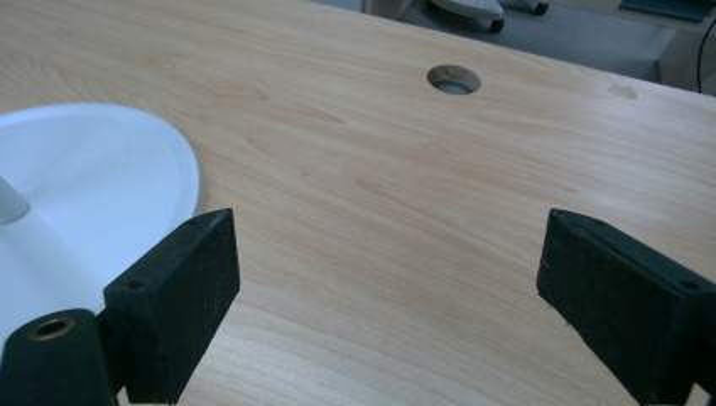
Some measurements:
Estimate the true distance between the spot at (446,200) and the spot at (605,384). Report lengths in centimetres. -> approx. 12.7 cm
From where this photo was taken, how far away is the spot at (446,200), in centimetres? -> approx. 24.3 cm
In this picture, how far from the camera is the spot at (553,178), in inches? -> approx. 10.2 in
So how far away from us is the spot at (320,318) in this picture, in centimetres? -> approx. 18.9 cm
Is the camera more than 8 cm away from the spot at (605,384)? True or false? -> true
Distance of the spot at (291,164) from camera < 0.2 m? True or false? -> false
